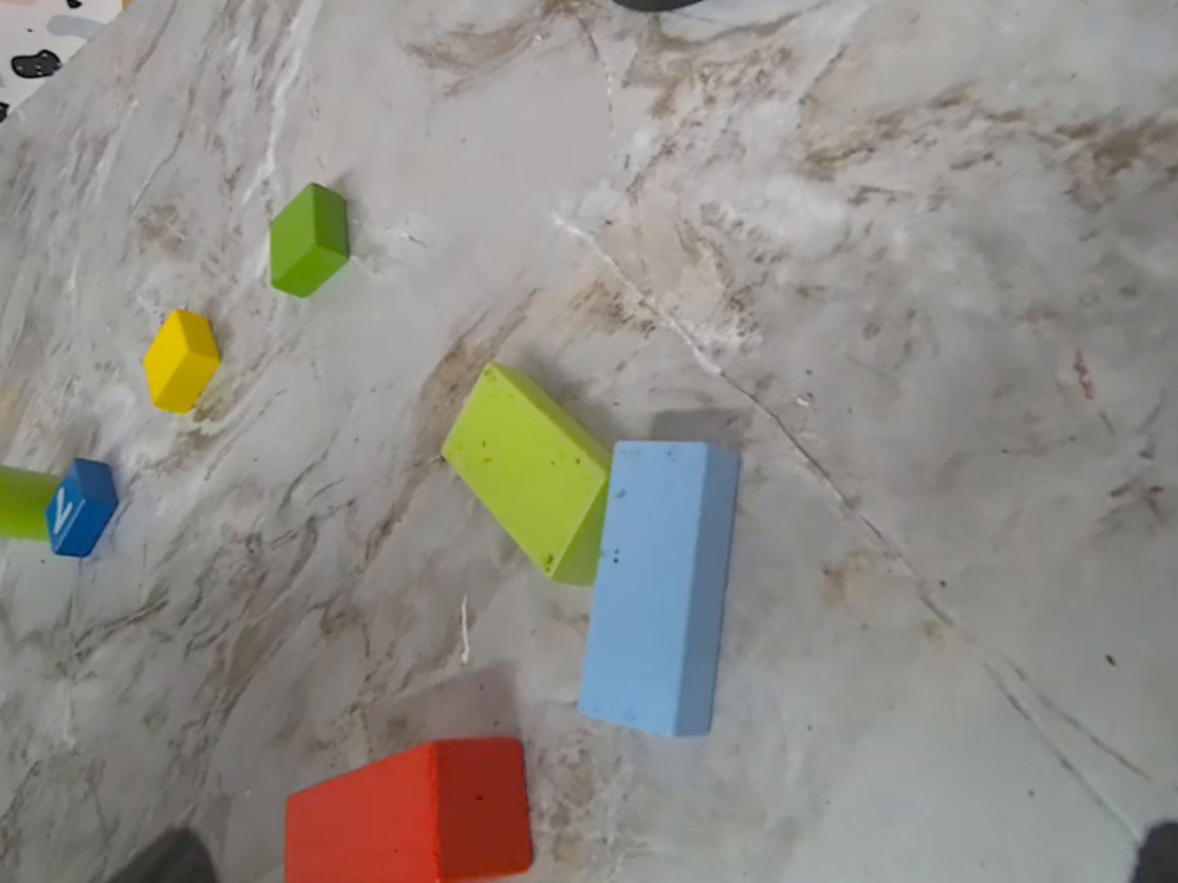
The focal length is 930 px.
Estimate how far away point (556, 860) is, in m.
0.23
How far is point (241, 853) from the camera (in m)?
0.30
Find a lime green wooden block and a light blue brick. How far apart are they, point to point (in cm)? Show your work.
Lime green wooden block: at (526, 459), depth ≈ 24.7 cm
Light blue brick: at (656, 625), depth ≈ 20.8 cm
Difference across the image ≈ 4.6 cm
Depth difference = 24.7 - 20.8 = 3.9 cm
Straight-line distance = √(difference across the image² + depth difference²) = √(4.6² + 3.9²) = 6.0 cm
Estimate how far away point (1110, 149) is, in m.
0.19
